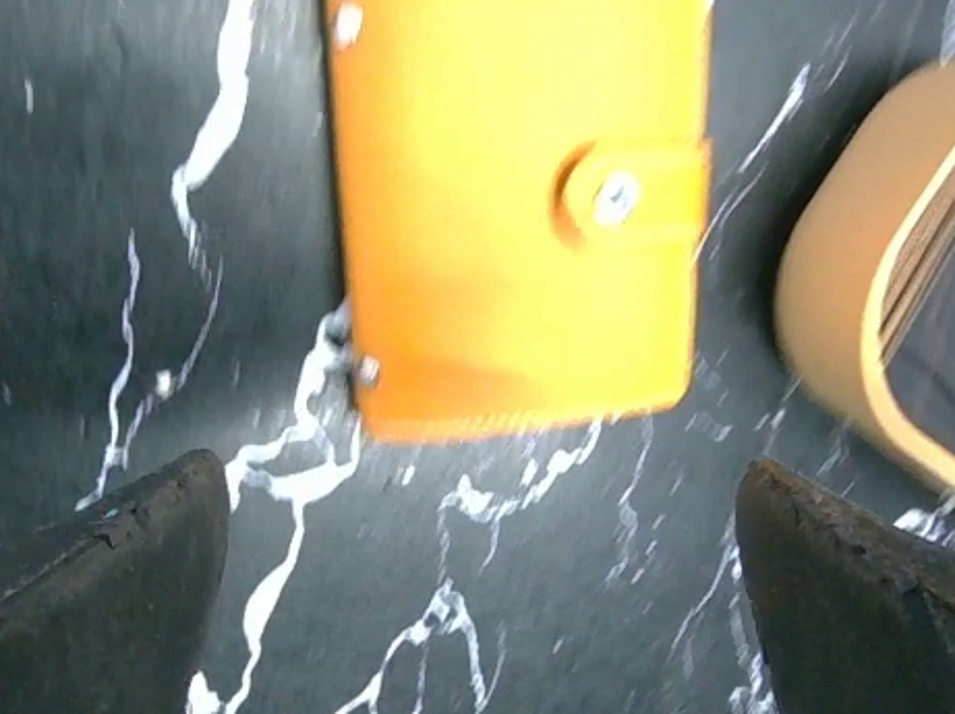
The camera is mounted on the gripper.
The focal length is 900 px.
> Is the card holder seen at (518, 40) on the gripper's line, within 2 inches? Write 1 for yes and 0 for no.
1
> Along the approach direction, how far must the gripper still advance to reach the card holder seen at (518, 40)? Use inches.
Around 3.3 inches to go.
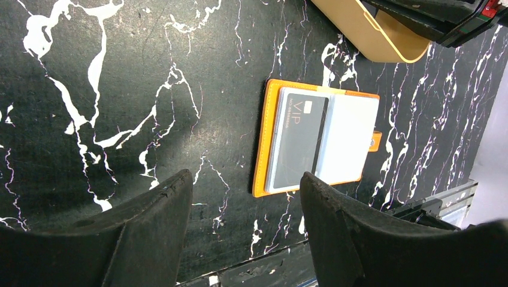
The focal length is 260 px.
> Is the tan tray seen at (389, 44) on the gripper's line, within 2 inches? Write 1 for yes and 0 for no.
0
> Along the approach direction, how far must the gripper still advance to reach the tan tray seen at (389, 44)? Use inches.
Around 5.0 inches to go.
